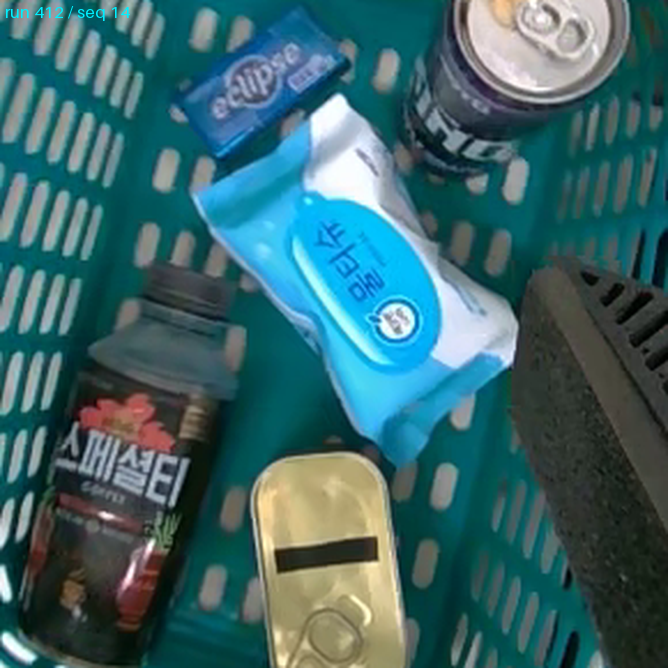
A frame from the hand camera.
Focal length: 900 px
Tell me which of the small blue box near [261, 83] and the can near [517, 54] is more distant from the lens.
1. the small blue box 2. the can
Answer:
1.
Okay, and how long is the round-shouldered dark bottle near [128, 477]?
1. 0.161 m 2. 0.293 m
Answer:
1.
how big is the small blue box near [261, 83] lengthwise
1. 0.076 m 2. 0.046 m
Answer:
1.
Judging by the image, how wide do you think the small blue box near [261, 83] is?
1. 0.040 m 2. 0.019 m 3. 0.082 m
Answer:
1.
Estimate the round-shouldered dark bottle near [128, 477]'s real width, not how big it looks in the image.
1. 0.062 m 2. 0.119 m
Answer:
1.
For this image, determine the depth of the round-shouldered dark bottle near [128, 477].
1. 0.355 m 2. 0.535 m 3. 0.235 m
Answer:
1.
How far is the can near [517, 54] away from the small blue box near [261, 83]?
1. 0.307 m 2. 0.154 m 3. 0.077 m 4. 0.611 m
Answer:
2.
